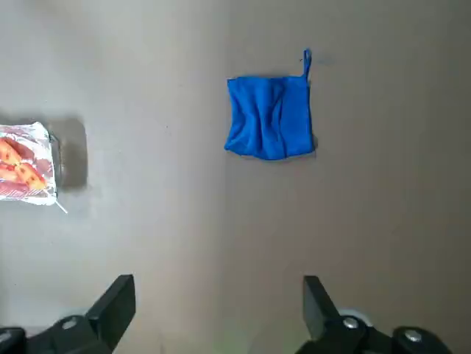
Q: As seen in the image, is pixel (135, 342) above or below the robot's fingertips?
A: below
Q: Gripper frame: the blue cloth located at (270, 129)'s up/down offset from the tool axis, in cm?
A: up by 10.1 cm
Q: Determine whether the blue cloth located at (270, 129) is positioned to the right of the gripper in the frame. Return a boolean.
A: true
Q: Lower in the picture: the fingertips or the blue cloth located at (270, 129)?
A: the fingertips
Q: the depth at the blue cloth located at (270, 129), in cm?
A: 52.5 cm
